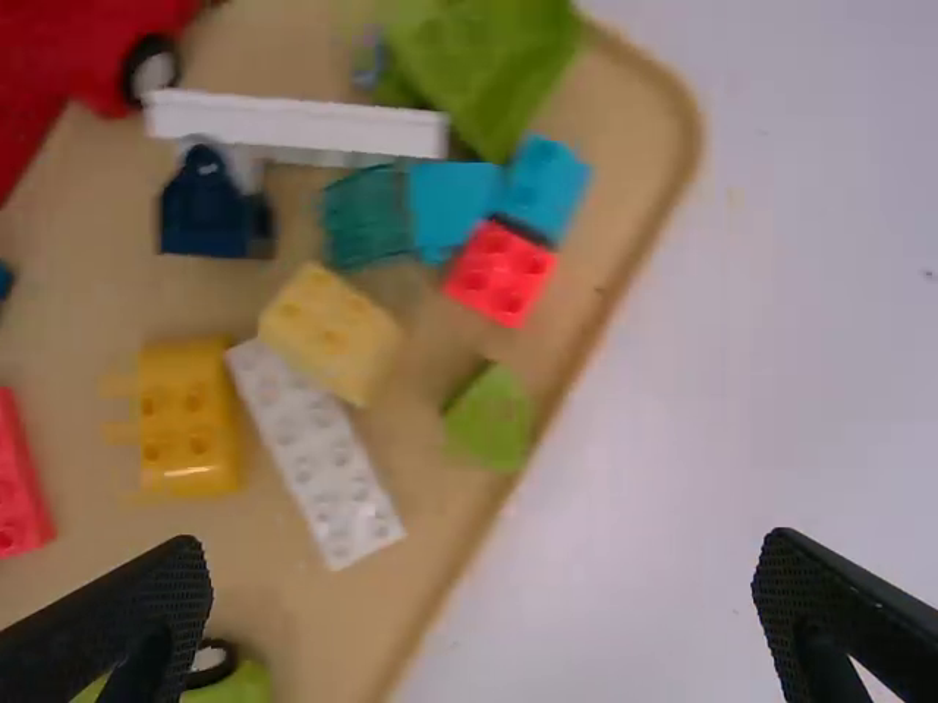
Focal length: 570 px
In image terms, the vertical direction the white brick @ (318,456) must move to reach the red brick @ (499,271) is up.
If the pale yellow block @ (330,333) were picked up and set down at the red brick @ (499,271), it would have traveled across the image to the right.
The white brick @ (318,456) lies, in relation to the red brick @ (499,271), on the left side of it in the image.
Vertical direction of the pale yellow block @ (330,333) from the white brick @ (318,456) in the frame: up
